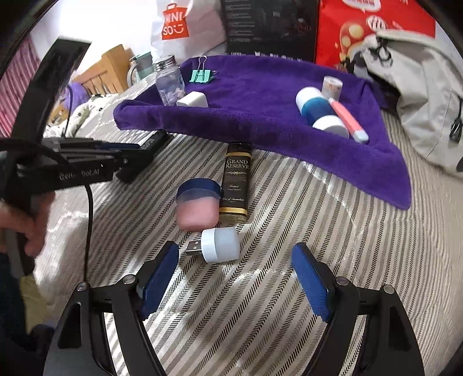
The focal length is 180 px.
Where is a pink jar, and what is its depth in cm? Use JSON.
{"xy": [198, 196], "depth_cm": 12.6}
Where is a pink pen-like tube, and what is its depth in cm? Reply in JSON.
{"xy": [357, 132], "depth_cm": 15.2}
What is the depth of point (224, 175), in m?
0.147
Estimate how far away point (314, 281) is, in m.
0.076
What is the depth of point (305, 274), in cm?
8.7
